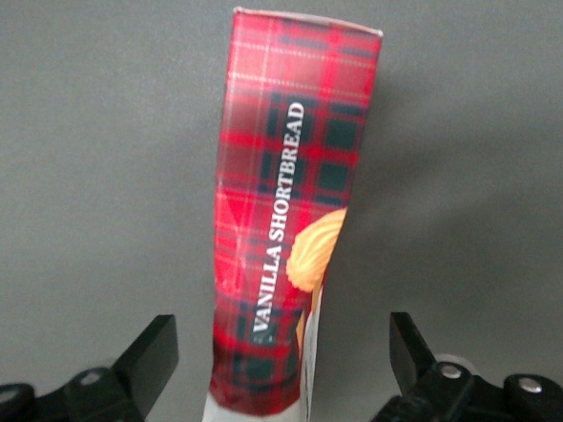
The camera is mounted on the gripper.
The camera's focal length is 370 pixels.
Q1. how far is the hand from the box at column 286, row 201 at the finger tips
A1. 78 mm

